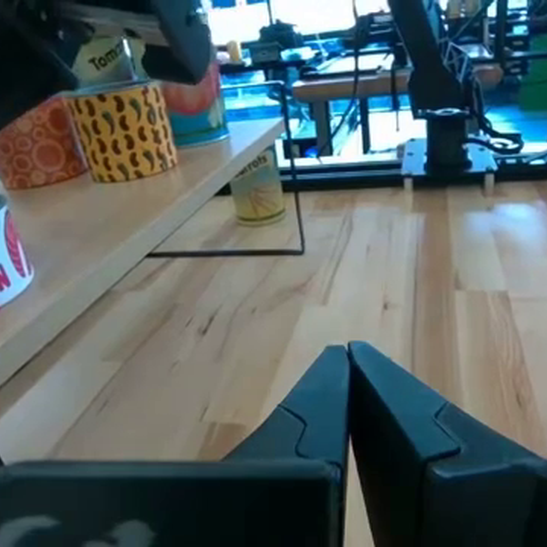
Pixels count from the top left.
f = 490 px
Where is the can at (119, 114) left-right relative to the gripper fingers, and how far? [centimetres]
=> 12.5 cm to the left
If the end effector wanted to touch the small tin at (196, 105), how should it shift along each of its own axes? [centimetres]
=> 9.2 cm to the left, 5.1 cm up, 31.7 cm forward
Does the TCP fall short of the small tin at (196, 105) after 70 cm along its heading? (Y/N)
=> N
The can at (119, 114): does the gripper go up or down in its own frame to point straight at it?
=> Up
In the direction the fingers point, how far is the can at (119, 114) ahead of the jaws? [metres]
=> Approximately 0.234 m
